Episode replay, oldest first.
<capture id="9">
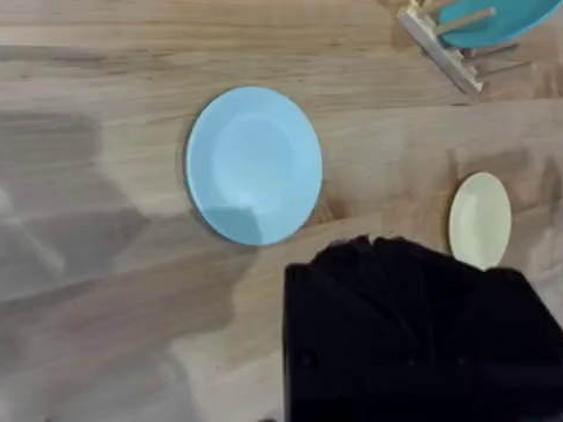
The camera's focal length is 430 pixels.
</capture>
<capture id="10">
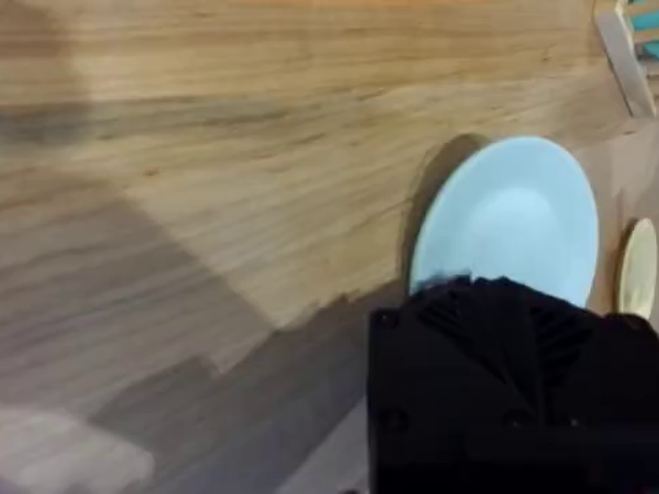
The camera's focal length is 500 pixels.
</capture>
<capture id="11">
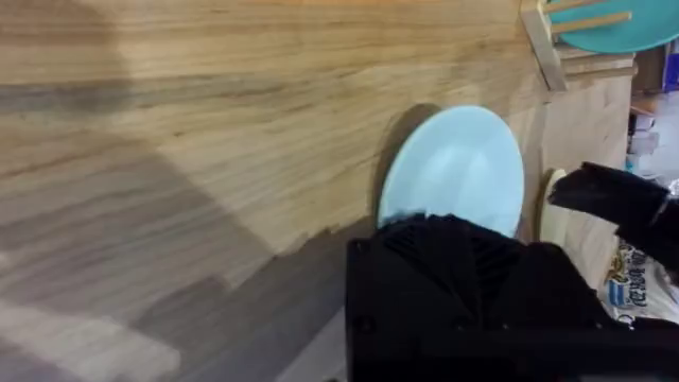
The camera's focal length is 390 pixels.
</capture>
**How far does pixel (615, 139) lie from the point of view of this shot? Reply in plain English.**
80.2 cm.

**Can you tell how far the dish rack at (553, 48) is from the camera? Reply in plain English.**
It's 34.7 cm away.

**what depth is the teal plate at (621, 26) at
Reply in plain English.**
Maybe 31.5 cm.

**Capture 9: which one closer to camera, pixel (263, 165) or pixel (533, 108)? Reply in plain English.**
Looks like pixel (263, 165).

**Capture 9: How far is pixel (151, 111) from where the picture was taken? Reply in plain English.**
Looks like 27.7 cm.

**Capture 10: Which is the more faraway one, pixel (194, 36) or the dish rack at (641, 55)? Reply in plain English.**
The dish rack at (641, 55) is the more distant one.

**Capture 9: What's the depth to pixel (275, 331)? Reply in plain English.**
Maybe 33.7 cm.

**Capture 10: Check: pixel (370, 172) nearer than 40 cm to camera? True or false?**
true

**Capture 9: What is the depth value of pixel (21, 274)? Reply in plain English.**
Somewhere near 23.8 cm.

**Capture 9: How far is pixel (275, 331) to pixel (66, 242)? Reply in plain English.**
Roughly 16.8 cm in a straight line.

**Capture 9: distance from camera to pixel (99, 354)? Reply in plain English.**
Estimated at 26.3 cm.

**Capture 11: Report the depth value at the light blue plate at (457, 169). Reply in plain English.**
20.7 cm from the camera.

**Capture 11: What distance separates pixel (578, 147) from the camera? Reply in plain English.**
Somewhere near 53.6 cm.

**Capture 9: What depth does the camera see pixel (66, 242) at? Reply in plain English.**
25.1 cm, roughly.

